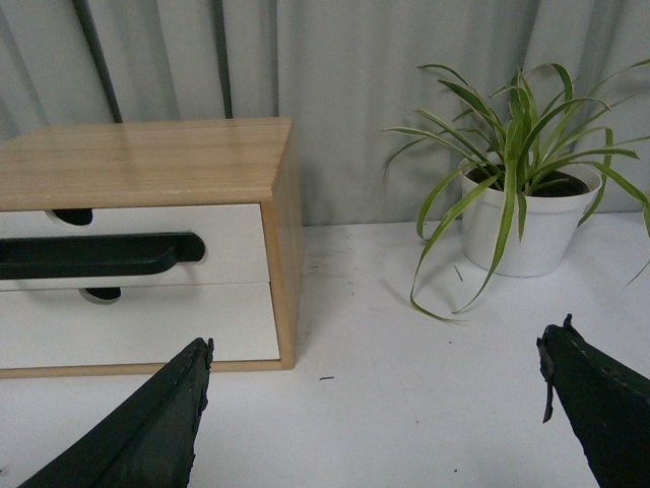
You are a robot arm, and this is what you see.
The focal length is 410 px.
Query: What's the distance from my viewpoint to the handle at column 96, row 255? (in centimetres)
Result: In camera coordinates, the handle at column 96, row 255 has a depth of 33.1 centimetres.
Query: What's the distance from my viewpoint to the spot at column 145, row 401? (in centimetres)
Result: In camera coordinates, the spot at column 145, row 401 has a depth of 7.7 centimetres.
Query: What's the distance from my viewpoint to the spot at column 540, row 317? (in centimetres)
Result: In camera coordinates, the spot at column 540, row 317 has a depth of 49.4 centimetres.
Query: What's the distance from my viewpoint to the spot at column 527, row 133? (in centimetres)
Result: In camera coordinates, the spot at column 527, row 133 has a depth of 50.4 centimetres.
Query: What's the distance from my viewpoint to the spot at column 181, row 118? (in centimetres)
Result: In camera coordinates, the spot at column 181, row 118 has a depth of 58.7 centimetres.
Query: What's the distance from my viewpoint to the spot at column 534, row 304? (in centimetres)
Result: In camera coordinates, the spot at column 534, row 304 has a depth of 51.7 centimetres.
